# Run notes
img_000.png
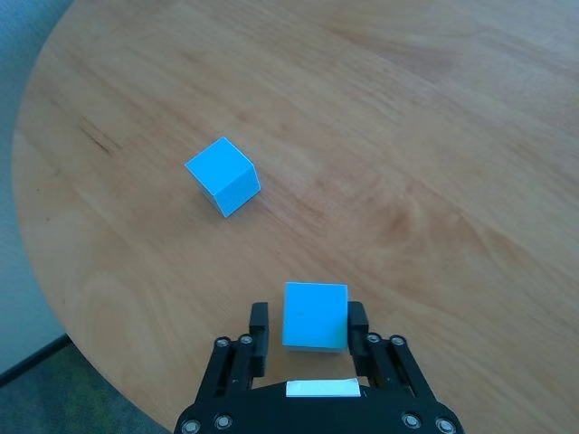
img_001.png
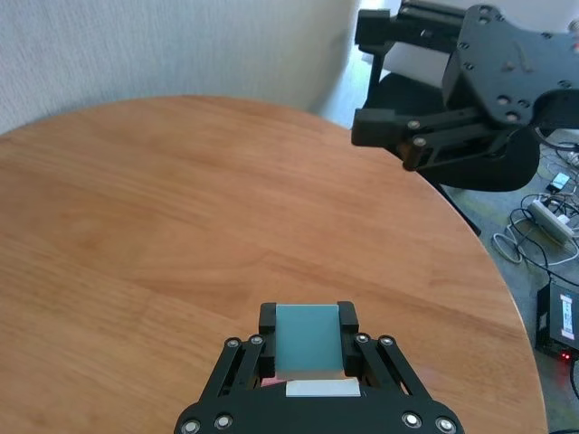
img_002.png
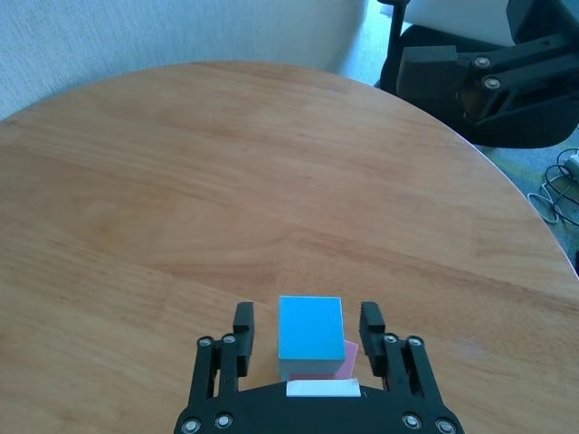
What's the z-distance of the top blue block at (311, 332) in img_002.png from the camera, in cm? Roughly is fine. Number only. 15
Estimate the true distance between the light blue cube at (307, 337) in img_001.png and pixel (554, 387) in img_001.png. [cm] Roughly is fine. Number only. 126
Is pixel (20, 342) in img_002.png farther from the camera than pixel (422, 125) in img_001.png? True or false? True.
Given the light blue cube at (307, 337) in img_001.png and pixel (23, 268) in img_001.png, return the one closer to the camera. light blue cube at (307, 337) in img_001.png
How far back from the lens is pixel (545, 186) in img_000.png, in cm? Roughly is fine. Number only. 22
